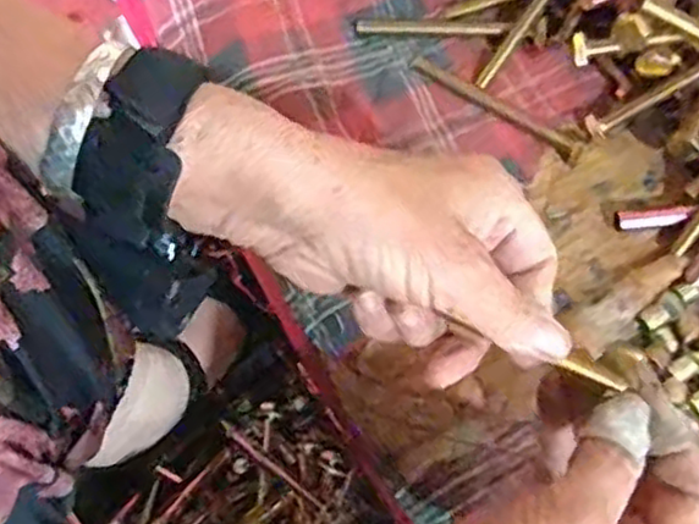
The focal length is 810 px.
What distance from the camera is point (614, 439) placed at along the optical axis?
29.1 cm

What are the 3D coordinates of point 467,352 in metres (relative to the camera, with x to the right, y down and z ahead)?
(0.045, 0.034, 0.308)

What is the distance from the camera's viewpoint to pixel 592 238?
0.426 metres

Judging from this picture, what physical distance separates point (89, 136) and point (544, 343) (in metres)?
0.178

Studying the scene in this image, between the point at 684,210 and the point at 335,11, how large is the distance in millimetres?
218

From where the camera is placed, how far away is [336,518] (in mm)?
543

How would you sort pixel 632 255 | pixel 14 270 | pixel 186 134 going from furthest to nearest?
pixel 632 255
pixel 186 134
pixel 14 270

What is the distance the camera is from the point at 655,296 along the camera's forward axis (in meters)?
0.408

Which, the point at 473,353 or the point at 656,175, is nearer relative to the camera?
the point at 473,353

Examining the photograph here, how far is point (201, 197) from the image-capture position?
0.890ft

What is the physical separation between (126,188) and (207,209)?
0.030 meters

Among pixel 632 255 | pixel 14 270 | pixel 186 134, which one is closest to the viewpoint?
pixel 14 270

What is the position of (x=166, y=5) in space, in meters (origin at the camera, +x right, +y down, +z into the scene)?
(-0.106, -0.149, 0.467)

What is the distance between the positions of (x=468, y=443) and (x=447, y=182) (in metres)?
0.151

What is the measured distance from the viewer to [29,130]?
25.8 centimetres

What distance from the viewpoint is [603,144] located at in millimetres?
447

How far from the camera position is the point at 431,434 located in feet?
1.276

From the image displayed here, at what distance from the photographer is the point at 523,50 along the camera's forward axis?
18.22 inches

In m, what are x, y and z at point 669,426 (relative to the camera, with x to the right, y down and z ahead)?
(0.118, 0.061, 0.304)

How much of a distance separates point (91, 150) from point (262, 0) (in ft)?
0.762

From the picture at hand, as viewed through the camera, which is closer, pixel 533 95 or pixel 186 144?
pixel 186 144

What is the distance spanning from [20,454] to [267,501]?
0.335m

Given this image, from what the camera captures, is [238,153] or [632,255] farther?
[632,255]
